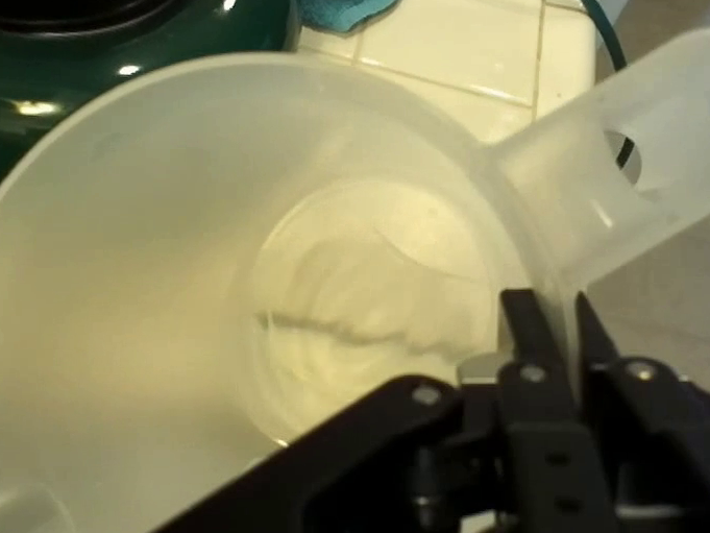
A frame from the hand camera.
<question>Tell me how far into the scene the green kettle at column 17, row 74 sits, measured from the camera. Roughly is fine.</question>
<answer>12 in.</answer>
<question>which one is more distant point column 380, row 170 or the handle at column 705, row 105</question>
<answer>Point column 380, row 170.</answer>
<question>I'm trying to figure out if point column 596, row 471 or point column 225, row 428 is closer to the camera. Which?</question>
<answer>Point column 596, row 471.</answer>
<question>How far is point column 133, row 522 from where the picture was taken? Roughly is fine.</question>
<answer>8 in.</answer>
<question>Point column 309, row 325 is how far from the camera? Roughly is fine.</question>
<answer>8 in.</answer>
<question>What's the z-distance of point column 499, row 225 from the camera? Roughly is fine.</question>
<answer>7 in.</answer>
